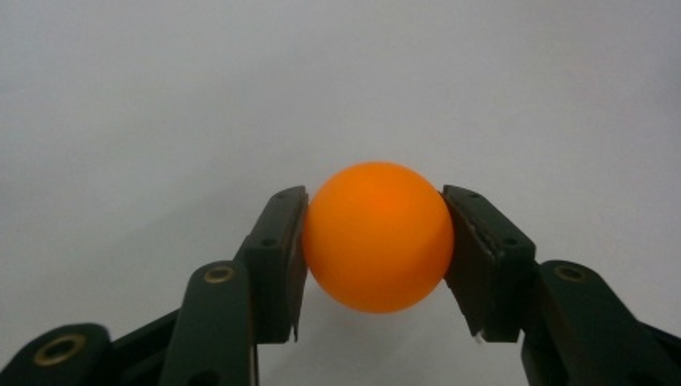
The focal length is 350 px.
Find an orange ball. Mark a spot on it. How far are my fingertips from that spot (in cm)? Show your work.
Where the fingertips would meet: at (370, 216), depth ≈ 11.4 cm
Orange ball: at (379, 229), depth ≈ 6.9 cm
Ahead = object depth - fingertip depth = 6.9 - 11.4 = -4.5 cm
Right of the fingertips ≈ -0.2 cm
Down from the fingertips ≈ 0.0 cm
Distance = √(ahead² + right² + down²) = √((-4.5)² + (-0.2)² + 0.0²) = 4.5 cm
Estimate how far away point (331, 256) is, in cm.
7.6
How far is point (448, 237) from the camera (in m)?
0.080
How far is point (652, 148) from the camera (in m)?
0.218
